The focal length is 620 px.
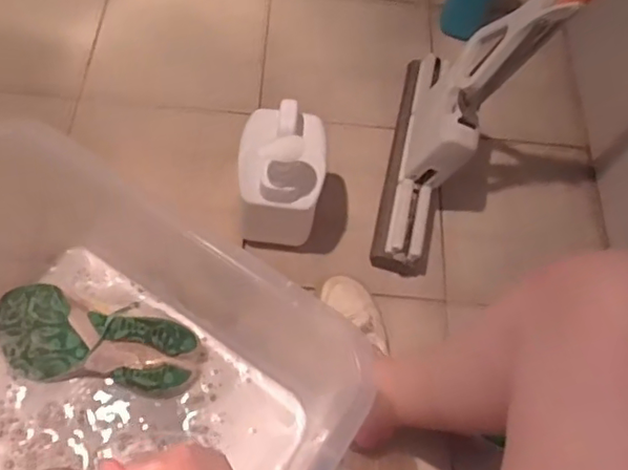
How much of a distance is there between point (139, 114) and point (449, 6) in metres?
0.573

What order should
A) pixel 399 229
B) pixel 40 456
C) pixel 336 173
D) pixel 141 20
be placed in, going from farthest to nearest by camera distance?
pixel 141 20 → pixel 336 173 → pixel 399 229 → pixel 40 456

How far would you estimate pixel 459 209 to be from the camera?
100.4 cm

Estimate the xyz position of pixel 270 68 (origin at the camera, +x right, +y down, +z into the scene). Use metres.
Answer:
(-0.077, -0.290, 1.077)

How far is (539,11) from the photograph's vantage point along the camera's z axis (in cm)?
70.5

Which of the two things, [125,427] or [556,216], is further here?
[556,216]

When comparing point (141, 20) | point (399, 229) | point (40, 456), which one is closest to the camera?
point (40, 456)

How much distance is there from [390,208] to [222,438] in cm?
40.0

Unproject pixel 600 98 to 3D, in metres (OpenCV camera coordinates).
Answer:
(0.558, -0.269, 1.258)

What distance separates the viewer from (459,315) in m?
0.912

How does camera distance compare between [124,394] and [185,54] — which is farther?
[185,54]

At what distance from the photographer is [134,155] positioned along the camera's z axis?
980 millimetres

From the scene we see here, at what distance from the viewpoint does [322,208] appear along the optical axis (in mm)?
941

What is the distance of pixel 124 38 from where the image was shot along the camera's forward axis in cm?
107.5

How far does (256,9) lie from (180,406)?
72.7cm

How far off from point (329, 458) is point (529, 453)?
157 millimetres

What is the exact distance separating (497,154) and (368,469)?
0.536 m

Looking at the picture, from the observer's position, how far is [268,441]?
2.429 ft

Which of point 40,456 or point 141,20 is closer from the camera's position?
point 40,456

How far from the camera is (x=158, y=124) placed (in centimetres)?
100.8

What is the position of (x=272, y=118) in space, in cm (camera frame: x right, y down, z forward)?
(-5.4, -15.0, 79.5)

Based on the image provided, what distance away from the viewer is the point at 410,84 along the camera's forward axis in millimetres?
1049

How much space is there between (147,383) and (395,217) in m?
0.413
